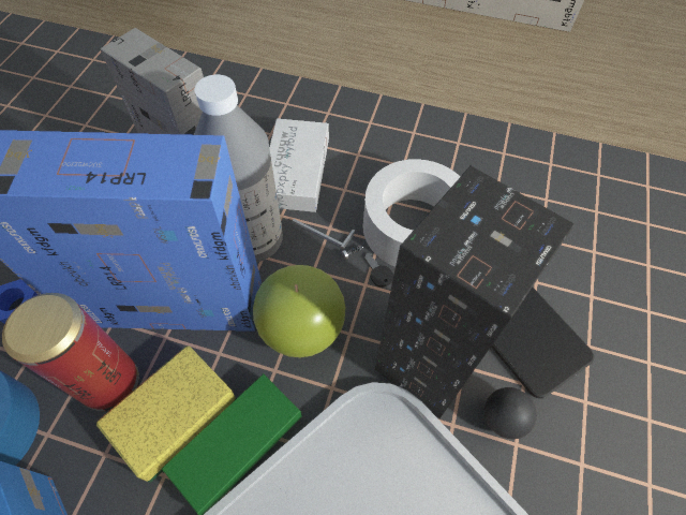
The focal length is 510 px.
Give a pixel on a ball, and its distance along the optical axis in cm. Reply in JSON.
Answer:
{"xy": [510, 413], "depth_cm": 42.1}

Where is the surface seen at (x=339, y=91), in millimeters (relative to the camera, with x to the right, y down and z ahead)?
(-5, -218, 676)

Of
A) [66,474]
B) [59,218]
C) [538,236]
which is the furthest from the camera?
[66,474]

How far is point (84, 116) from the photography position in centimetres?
64.6

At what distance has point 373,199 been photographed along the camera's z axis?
525mm

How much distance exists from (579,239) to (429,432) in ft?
0.902

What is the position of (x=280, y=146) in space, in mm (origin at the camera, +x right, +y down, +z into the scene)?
(-72, -127, 588)

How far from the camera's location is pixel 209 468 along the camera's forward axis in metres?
0.414

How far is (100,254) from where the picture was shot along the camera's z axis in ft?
1.248

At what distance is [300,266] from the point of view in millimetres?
461

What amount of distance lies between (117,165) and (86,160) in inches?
0.85

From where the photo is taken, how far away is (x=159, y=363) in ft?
1.580

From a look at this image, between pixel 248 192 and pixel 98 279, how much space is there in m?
0.140

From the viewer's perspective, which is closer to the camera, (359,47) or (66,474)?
(66,474)

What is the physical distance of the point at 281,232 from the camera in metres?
0.544

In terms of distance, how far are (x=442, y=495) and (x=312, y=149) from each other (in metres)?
0.376

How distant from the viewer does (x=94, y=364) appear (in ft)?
1.277

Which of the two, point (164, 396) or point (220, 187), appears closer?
point (220, 187)

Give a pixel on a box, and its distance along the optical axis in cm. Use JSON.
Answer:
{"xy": [232, 444], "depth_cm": 42.4}

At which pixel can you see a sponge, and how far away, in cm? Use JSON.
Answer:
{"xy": [165, 413], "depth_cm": 42.9}
